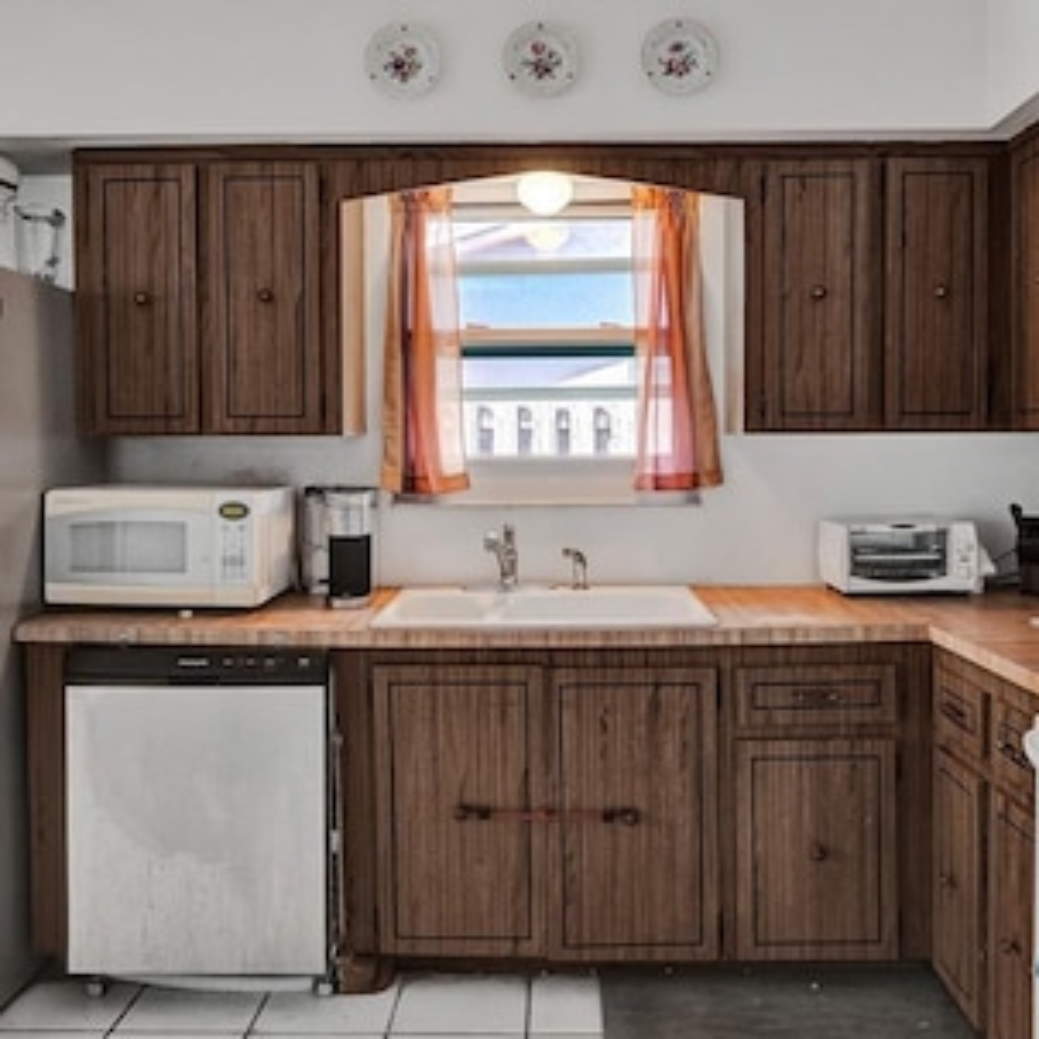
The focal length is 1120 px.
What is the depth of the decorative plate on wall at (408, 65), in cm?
296.7
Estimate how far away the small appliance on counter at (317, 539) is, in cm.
307.0
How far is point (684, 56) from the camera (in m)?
2.967
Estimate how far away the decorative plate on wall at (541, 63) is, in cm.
296.5
